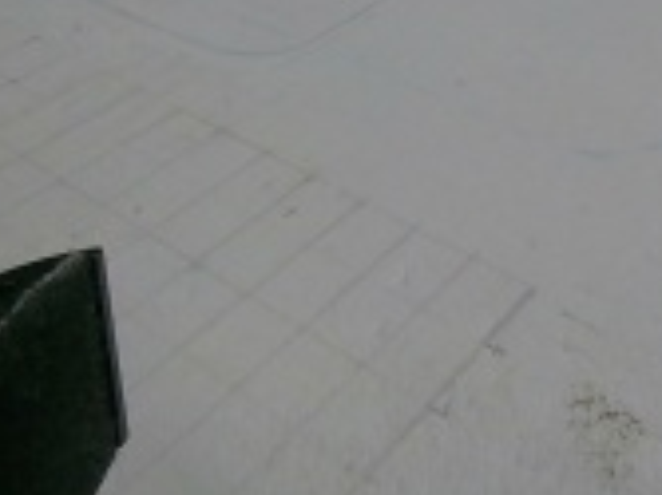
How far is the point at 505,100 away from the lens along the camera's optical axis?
29.0cm

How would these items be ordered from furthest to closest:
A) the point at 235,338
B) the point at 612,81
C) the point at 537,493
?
the point at 612,81 > the point at 235,338 > the point at 537,493

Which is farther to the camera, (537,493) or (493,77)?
(493,77)

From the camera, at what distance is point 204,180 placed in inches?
10.44

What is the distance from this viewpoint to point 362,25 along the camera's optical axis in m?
0.331

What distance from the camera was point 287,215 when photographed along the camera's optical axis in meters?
0.251

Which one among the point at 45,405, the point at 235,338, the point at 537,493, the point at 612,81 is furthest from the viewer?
the point at 612,81

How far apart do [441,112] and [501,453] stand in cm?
13.3

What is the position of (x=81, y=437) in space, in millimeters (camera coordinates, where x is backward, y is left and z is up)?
(-90, 25, -19)

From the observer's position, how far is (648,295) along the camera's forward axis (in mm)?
222

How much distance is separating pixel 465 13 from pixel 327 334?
17.3 centimetres

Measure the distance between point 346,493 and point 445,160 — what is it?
0.120 meters

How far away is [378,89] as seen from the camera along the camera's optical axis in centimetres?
29.8

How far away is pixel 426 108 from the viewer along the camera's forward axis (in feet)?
0.949

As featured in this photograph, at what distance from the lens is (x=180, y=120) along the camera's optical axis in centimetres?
28.9

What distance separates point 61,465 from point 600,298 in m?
0.167

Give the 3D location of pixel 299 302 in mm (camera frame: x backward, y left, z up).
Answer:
(-226, 8, -14)

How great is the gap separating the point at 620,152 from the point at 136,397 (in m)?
0.163

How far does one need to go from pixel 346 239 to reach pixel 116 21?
0.155 meters

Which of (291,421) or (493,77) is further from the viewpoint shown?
(493,77)

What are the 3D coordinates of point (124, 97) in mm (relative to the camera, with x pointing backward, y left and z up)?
(-301, 69, 51)

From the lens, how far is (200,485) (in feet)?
0.618
